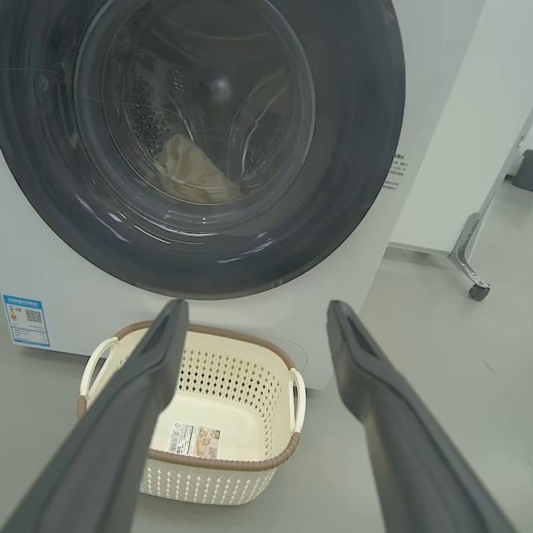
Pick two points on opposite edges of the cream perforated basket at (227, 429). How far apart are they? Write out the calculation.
Real span ≈ 24.1 cm
Edges: (209, 503), (251, 337)
Span in pixels = √((251 - 209)² + (503 - 337)²) = 171 px
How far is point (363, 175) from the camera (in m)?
0.439
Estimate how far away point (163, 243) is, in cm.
50.5
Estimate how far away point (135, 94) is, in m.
0.483
